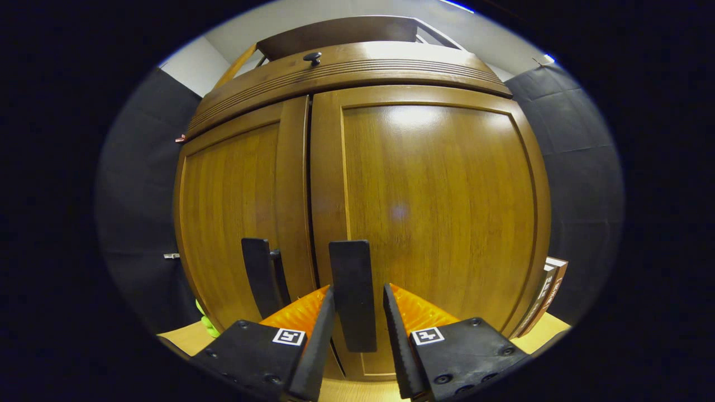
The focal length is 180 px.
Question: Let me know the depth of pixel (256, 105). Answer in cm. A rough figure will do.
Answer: 17 cm

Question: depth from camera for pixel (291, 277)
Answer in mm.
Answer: 162 mm

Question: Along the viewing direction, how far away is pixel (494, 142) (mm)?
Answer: 141 mm

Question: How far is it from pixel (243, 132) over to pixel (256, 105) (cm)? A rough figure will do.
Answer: 5 cm

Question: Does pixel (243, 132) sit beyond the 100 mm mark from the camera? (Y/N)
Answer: Y

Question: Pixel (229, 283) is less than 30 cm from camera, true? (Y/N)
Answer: Y

